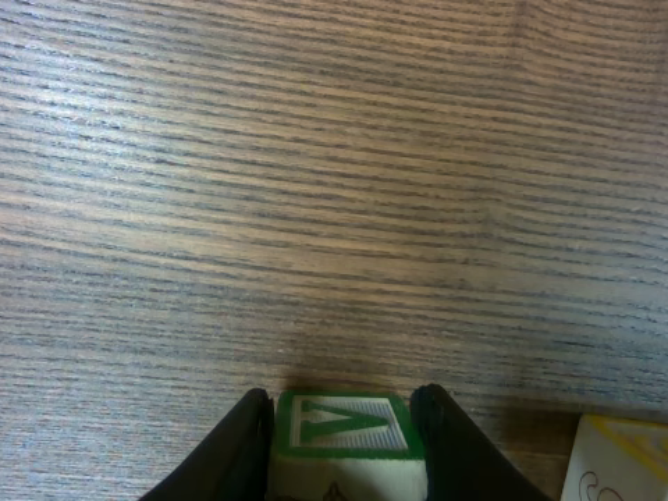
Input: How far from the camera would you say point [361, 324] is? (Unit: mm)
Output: 109 millimeters
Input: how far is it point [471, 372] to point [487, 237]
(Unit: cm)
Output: 3.4 centimeters
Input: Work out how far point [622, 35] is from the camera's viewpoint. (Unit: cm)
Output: 10.5 centimeters
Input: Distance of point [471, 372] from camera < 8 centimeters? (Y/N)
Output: N
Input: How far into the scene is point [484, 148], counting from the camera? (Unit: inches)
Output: 4.2 inches
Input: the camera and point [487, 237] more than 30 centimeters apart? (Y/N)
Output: N
